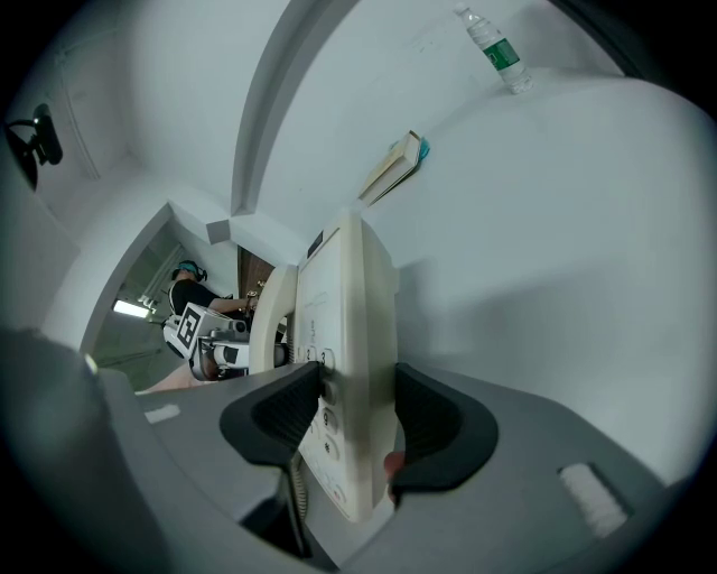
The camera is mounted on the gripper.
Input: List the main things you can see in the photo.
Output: A cream telephone, a clear bottle with a green label, a book-like item, a person wearing black, and black gripper fingers on a white surface are in view.
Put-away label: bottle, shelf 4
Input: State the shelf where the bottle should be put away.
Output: The bottle should go on shelf 4.
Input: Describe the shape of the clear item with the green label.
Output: A narrow cylinder tapering to a neck
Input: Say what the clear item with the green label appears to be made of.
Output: It appears to be made of clear plastic.
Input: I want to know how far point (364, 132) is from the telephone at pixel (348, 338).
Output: 90.6cm
